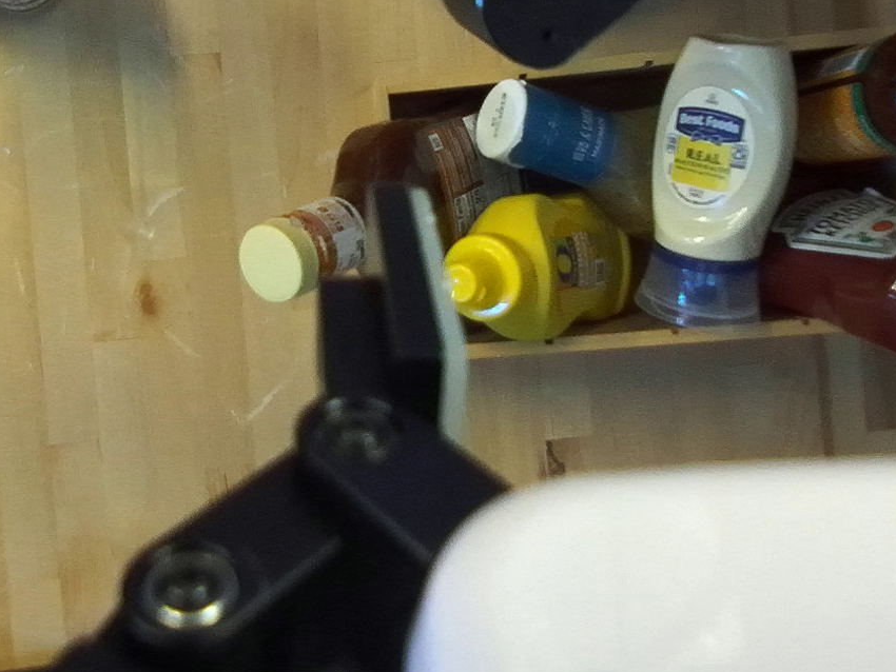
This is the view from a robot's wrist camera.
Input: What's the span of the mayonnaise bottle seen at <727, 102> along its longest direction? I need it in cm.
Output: 13.8
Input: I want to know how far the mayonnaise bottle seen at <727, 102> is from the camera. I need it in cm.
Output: 50.9
